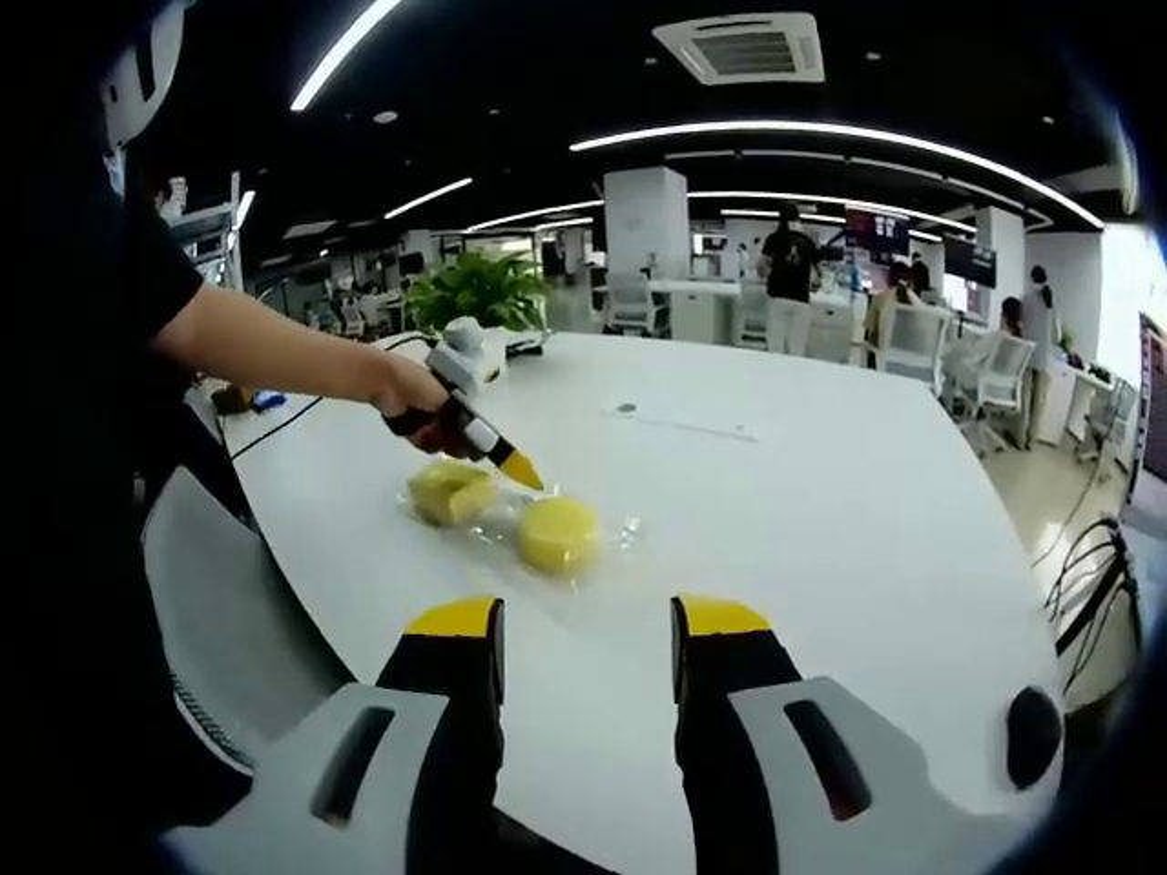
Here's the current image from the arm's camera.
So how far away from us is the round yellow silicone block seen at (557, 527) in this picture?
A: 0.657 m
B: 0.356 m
B

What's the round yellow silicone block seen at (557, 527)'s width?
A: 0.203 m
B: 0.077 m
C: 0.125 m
B

